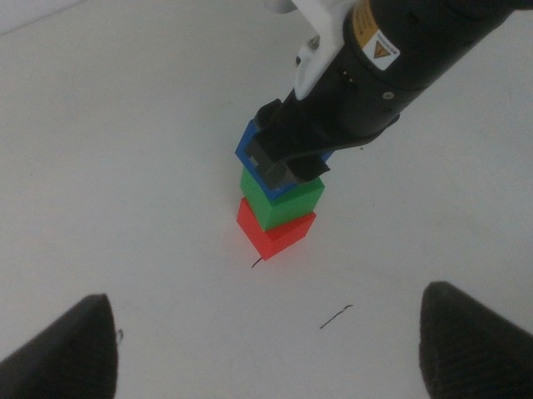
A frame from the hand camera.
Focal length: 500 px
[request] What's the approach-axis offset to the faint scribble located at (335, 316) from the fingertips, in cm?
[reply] 28.8
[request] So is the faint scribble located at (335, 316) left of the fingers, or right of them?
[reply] right
